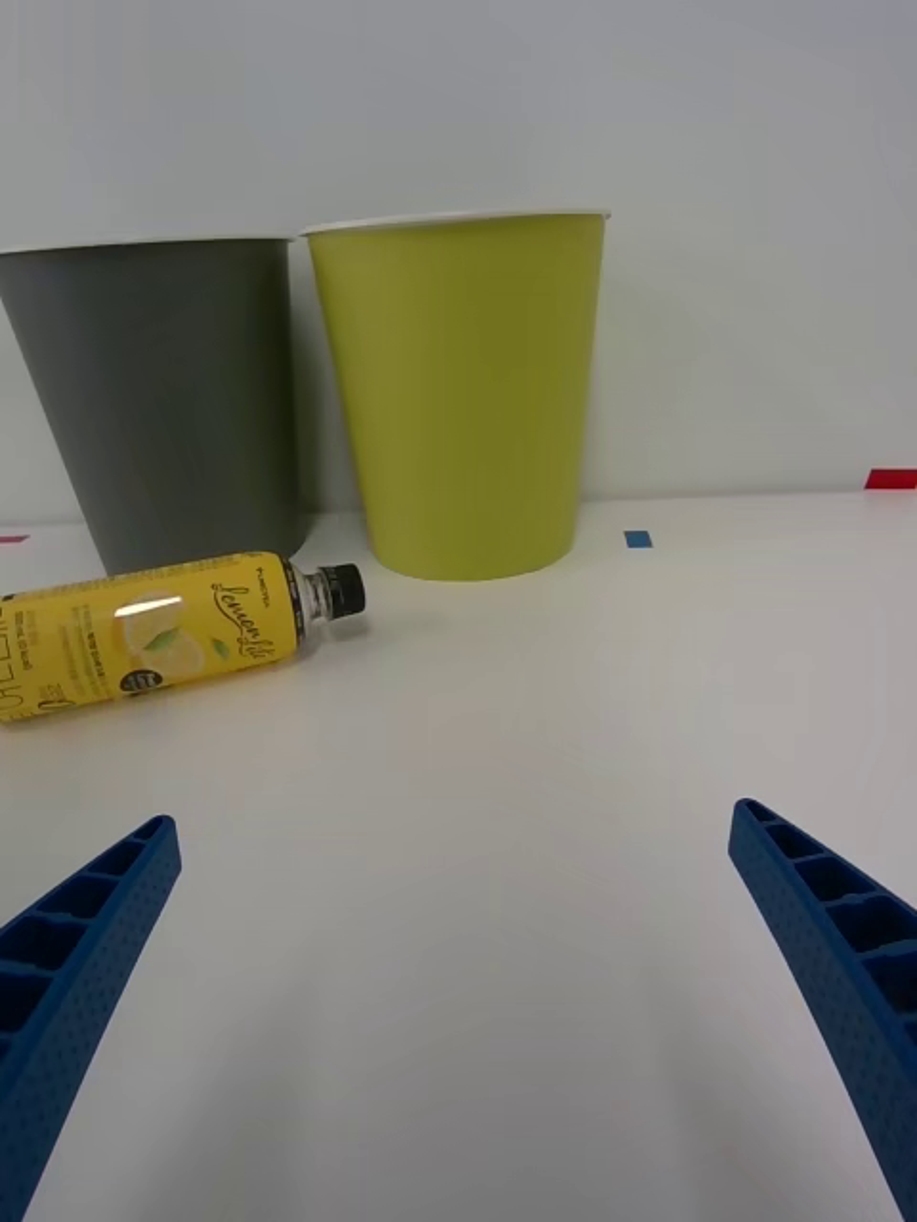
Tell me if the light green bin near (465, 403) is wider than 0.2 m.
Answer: No.
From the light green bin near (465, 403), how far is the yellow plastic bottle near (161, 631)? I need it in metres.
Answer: 0.224 m.
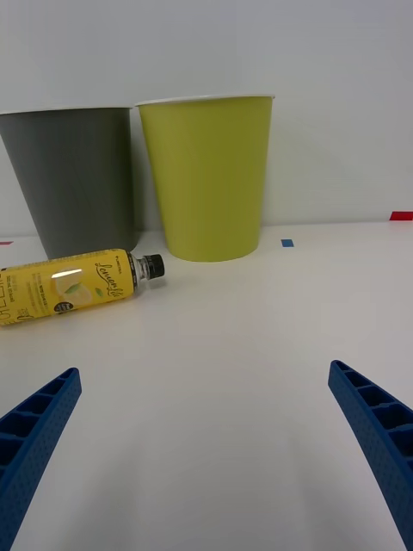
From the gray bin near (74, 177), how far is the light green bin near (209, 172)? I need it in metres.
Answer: 0.193 m.
